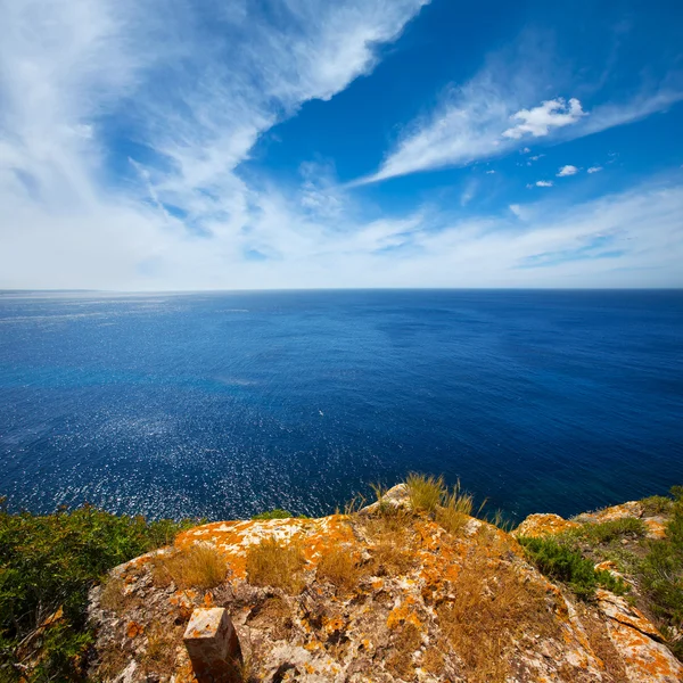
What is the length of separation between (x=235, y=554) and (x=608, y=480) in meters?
37.2

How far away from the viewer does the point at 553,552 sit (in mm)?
7500

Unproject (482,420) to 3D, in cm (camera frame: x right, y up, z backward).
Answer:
(1858, -1045, -3988)

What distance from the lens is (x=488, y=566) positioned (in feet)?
21.3

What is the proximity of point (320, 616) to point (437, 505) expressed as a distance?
4081 mm

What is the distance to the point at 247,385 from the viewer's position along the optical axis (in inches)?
2044

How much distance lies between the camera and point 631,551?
35.9 feet

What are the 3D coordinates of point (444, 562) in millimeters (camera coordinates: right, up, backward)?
(2230, -4792, -6531)

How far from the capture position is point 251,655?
16.0ft

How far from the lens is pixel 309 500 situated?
27.2 m

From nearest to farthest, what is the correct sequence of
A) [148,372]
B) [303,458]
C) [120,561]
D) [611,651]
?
1. [611,651]
2. [120,561]
3. [303,458]
4. [148,372]

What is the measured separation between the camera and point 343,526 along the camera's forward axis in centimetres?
755

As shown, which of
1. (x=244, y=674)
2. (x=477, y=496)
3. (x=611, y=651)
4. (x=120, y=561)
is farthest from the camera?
(x=477, y=496)

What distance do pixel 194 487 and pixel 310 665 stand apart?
29.1 meters

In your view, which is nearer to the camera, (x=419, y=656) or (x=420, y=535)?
(x=419, y=656)

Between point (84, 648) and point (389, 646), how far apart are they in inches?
200

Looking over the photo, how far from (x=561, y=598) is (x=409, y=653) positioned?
342 cm

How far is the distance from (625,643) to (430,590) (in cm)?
352

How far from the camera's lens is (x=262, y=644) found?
5.05 meters

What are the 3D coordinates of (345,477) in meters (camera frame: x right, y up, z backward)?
(0.40, -13.55, -30.06)

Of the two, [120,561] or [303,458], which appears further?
[303,458]

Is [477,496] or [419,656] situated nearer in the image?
[419,656]

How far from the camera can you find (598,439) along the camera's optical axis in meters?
35.8
